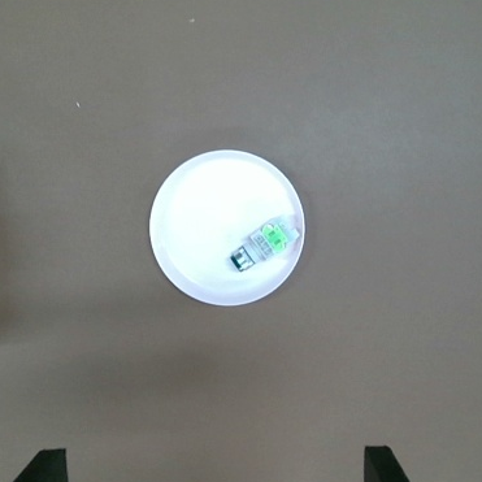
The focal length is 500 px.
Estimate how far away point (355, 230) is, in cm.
61.4
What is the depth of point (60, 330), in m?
0.634
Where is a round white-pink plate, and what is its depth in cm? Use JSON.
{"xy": [208, 251], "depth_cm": 61.1}
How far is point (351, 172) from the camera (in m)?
0.605
